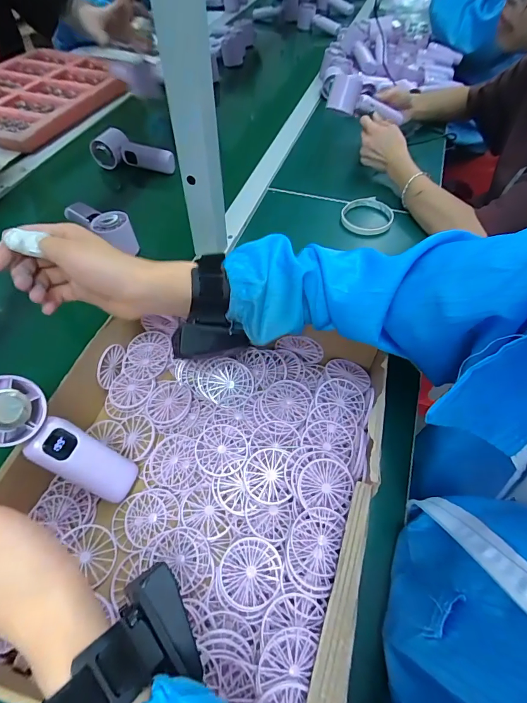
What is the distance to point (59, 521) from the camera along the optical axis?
347 mm

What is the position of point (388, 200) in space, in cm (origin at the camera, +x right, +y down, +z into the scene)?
(21.7, -26.2, 66.2)

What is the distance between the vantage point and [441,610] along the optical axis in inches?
9.55

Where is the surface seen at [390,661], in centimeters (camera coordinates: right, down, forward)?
(8.7, 21.2, 26.1)

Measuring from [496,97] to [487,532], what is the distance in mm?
929

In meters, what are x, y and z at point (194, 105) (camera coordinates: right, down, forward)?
(-0.102, -0.364, 0.565)

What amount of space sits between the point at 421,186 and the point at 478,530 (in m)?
0.556

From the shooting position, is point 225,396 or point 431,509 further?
point 225,396

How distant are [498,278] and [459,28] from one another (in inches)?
46.52

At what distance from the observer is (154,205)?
0.828 metres

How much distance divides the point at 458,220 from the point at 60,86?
38.61 inches

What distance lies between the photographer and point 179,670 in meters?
0.231

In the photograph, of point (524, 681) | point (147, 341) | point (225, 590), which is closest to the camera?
point (524, 681)

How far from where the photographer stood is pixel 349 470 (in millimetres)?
354

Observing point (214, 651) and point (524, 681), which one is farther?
point (214, 651)

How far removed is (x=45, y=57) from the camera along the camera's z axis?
1.038 metres

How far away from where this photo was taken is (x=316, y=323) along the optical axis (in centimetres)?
37.5

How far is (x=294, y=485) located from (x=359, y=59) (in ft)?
3.623

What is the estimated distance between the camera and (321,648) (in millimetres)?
262

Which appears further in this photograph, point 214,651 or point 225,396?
point 225,396

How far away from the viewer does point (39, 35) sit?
1.111 meters

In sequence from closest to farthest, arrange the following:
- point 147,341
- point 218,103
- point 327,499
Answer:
point 327,499 < point 147,341 < point 218,103

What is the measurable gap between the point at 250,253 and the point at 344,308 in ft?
0.333
